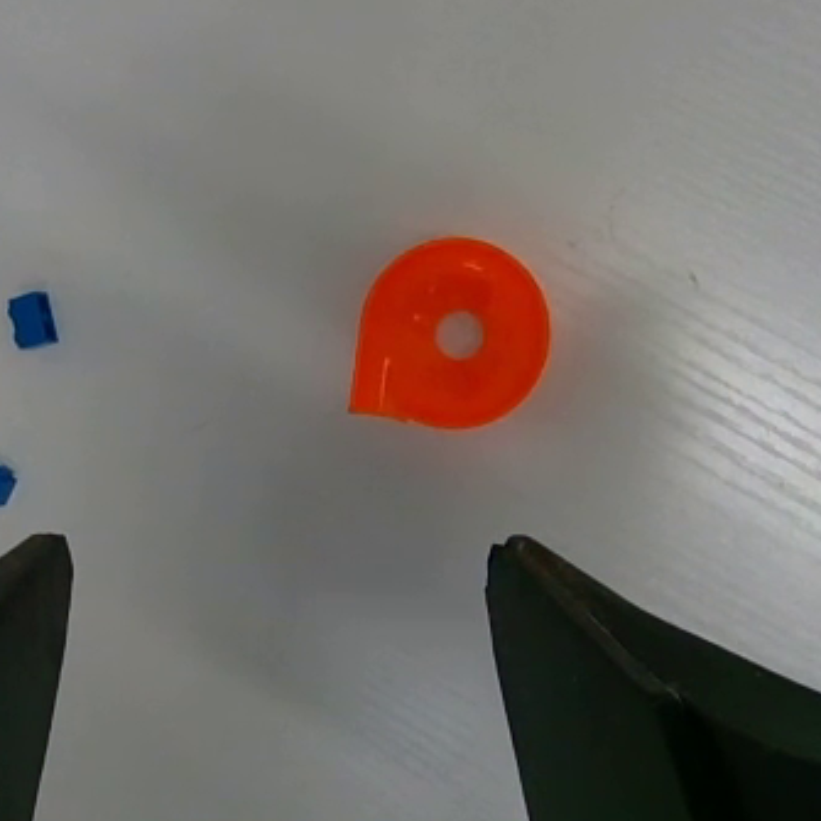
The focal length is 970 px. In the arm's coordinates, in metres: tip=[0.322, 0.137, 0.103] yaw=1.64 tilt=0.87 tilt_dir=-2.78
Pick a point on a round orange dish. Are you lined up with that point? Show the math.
Round orange dish: at (410, 381)
Going straight down, the gripper lands at: (420, 483)
Offset right in the image ≈ 0.000 m
Offset up in the image ≈ 0.027 m
Image right, in the arm's axes = (cos(yaw), sin(yaw)) = (cos(1.64), sin(1.64)) = (-0.069, 0.998)
Image up, in the arm's axes = (-sin(yaw), cos(yaw)) = (-0.998, -0.069)
Move = offset right × image right + offset up × image up = 0.000 × (-0.069, 0.998) + 0.027 × (-0.998, -0.069) = (-0.027, -0.002) m
New position = tip + move = (0.322, 0.137) + (-0.027, -0.002) = (0.295, 0.135) m
Distance to move = √((-0.027)² + (-0.002)²) = 0.027 m
Lined up (within 0.02 m)? 0.027 ≥ 0.02, so no
